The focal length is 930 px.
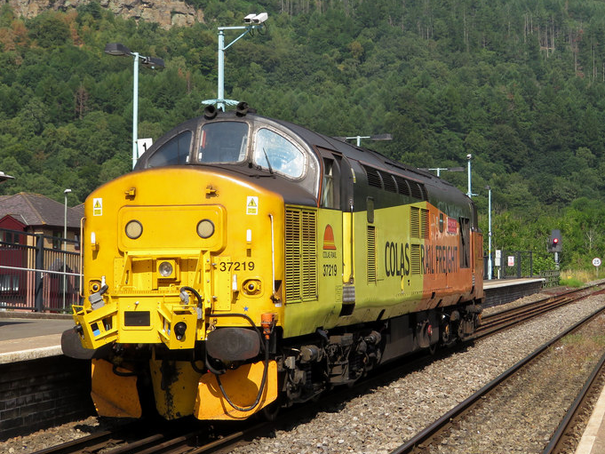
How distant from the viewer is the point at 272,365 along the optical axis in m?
9.85

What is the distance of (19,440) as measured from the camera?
10379 mm

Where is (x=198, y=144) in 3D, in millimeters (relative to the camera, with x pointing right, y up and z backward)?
(-1266, 1007, -11276)

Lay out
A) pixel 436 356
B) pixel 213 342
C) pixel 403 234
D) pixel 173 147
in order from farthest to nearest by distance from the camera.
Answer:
pixel 436 356, pixel 403 234, pixel 173 147, pixel 213 342

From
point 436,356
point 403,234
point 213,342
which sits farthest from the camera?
point 436,356

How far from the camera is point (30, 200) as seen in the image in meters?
56.0

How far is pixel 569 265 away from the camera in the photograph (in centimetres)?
7914

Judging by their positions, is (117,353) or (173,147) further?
(173,147)

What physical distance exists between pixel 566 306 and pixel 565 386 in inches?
842

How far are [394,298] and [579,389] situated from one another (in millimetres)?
3297

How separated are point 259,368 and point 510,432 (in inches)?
136

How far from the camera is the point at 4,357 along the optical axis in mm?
10112

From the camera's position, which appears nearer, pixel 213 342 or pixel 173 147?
pixel 213 342

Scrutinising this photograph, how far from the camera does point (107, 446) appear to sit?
10062mm

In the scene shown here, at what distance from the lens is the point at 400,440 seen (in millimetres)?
10551

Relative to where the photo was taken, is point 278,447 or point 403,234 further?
point 403,234

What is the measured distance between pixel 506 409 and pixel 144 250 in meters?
5.76

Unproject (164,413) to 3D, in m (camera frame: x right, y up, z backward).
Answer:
(-1.53, -2.07, -10.37)

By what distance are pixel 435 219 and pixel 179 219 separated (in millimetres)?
7775

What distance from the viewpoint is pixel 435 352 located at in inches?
741

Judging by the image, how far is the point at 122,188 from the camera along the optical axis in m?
10.2

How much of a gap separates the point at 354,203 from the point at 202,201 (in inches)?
110

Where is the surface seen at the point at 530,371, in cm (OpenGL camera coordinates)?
(404, -256, -1638)
